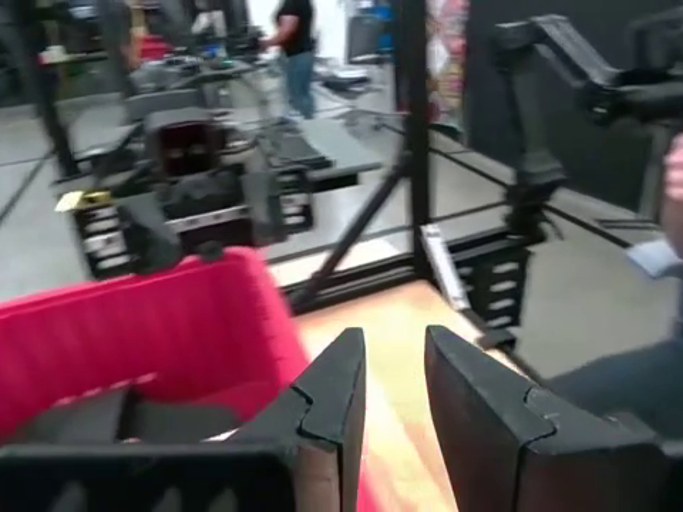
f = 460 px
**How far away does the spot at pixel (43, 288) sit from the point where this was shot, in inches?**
104.3 in.

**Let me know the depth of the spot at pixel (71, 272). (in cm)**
277.1 cm.

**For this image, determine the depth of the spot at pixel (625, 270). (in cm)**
222.4 cm.

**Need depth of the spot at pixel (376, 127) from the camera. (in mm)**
4809 mm.

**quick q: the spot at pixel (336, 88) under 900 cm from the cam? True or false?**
True.

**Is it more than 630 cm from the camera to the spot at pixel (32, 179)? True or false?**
False.

